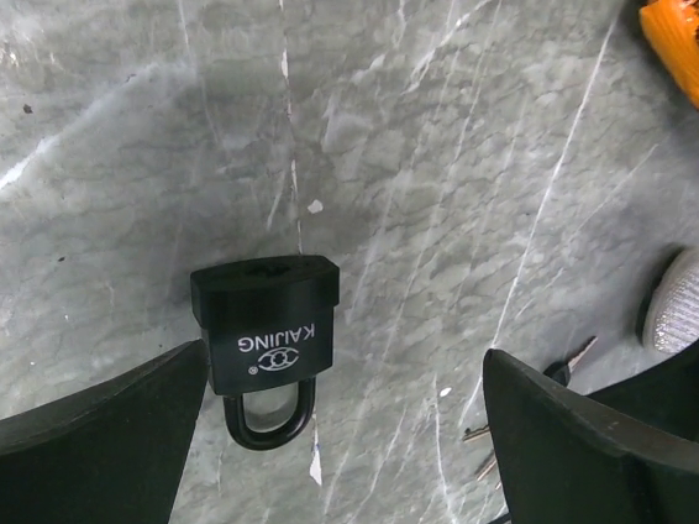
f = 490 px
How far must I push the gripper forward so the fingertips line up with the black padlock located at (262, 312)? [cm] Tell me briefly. Roughly 3.0 cm.
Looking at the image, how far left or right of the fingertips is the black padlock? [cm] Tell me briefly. Just about 3.3 cm to the left.
